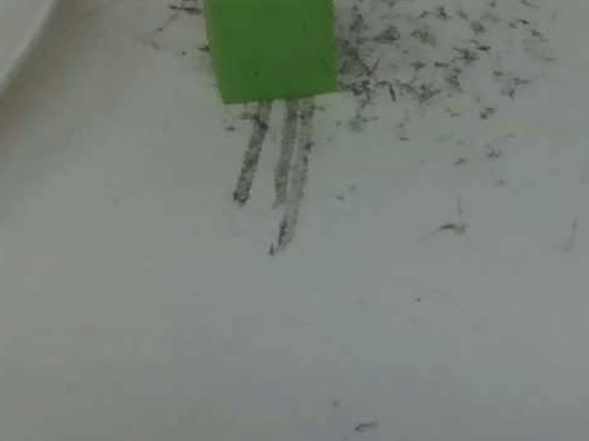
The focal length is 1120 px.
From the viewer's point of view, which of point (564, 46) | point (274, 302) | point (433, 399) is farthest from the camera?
point (564, 46)

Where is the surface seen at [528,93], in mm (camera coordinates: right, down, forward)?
(72, -40, 346)

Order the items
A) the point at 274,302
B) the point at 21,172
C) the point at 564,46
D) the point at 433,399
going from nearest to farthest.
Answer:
the point at 433,399 < the point at 274,302 < the point at 21,172 < the point at 564,46

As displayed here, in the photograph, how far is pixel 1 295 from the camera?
29.3 cm

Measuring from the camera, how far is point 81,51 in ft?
1.210

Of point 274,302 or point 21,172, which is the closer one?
point 274,302

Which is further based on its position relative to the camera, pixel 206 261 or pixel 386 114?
pixel 386 114

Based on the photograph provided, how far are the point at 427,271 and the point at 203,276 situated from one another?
0.057 m

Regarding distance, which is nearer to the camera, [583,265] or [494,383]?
[494,383]

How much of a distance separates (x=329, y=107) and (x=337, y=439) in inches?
4.86

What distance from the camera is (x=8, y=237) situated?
30.9 cm

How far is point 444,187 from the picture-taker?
1.036ft

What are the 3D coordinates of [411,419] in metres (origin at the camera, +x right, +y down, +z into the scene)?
(0.026, 0.046, 0.257)

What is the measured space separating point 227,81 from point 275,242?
64mm

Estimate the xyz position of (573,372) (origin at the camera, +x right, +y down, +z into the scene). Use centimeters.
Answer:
(6.7, 3.7, 26.4)

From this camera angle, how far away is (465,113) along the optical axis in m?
0.341

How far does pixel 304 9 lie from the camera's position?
33.1 centimetres

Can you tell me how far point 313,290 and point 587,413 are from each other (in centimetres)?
7.6

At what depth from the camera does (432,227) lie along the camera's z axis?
304 millimetres

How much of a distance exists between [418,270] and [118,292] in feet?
0.245

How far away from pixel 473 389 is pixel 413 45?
5.65 inches

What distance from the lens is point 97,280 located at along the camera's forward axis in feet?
0.969

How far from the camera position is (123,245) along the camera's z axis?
0.998ft
